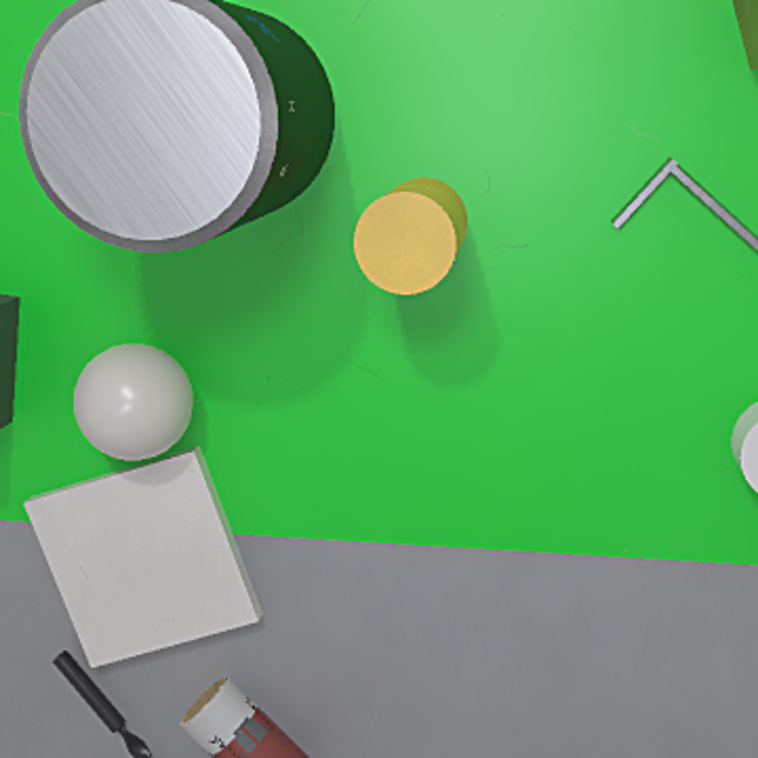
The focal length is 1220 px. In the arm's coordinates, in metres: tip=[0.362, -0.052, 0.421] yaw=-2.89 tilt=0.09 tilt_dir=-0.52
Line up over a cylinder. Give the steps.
Cylinder: at (411, 236)
Going straight down, the gripper lands at: (482, 259)
Offset right in the image ≈ -0.020 m
Offset up in the image ≈ 0.015 m
Image right, in the arm's axes = (cos(yaw), sin(yaw)) = (cos(-2.89), sin(-2.89)) = (-0.969, -0.249)
Image up, in the arm's axes = (-sin(yaw), cos(yaw)) = (0.249, -0.969)
Move = offset right × image right + offset up × image up = -0.020 × (-0.969, -0.249) + 0.015 × (0.249, -0.969) = (0.023, -0.010) m
Target = tip + move = (0.362, -0.052) + (0.023, -0.010) = (0.385, -0.062) m
Length of the move = √(0.023² + (-0.010)²) = 0.025 m
Already lined up (within 0.02 m)? 0.025 ≥ 0.02, so no
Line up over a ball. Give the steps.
Ball: at (133, 401)
Going straight down, the gripper lands at: (482, 259)
Offset right in the image ≈ -0.120 m
Offset up in the image ≈ -0.048 m
Image right, in the arm's axes = (cos(yaw), sin(yaw)) = (cos(-2.89), sin(-2.89)) = (-0.969, -0.249)
Image up, in the arm's axes = (-sin(yaw), cos(yaw)) = (0.249, -0.969)
Move = offset right × image right + offset up × image up = -0.120 × (-0.969, -0.249) + (-0.048) × (0.249, -0.969) = (0.104, 0.076) m
Target = tip + move = (0.362, -0.052) + (0.104, 0.076) = (0.466, 0.024) m
Length of the move = √(0.104² + 0.076²) = 0.129 m
Already lined up (within 0.02 m)? 0.129 ≥ 0.02, so no
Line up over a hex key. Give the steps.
Hex key: at (729, 224)
Going straight down, the gripper lands at: (482, 259)
Offset right in the image ≈ 0.087 m
Offset up in the image ≈ 0.015 m
Image right, in the arm's axes = (cos(yaw), sin(yaw)) = (cos(-2.89), sin(-2.89)) = (-0.969, -0.249)
Image up, in the arm's axes = (-sin(yaw), cos(yaw)) = (0.249, -0.969)
Move = offset right × image right + offset up × image up = 0.087 × (-0.969, -0.249) + 0.015 × (0.249, -0.969) = (-0.081, -0.036) m
Target = tip + move = (0.362, -0.052) + (-0.081, -0.036) = (0.281, -0.088) m
Length of the move = √((-0.081)² + (-0.036)²) = 0.089 m
Already lined up (within 0.02 m)? 0.089 ≥ 0.02, so no
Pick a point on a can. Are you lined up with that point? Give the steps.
Can: at (171, 118)
Going straight down, the gripper lands at: (482, 259)
Offset right in the image ≈ -0.083 m
Offset up in the image ≈ 0.051 m
Image right, in the arm's axes = (cos(yaw), sin(yaw)) = (cos(-2.89), sin(-2.89)) = (-0.969, -0.249)
Image up, in the arm's axes = (-sin(yaw), cos(yaw)) = (0.249, -0.969)
Move = offset right × image right + offset up × image up = -0.083 × (-0.969, -0.249) + 0.051 × (0.249, -0.969) = (0.093, -0.029) m
Target = tip + move = (0.362, -0.052) + (0.093, -0.029) = (0.455, -0.081) m
Length of the move = √(0.093² + (-0.029)²) = 0.097 m
Lined up (within 0.02 m)? 0.097 ≥ 0.02, so no
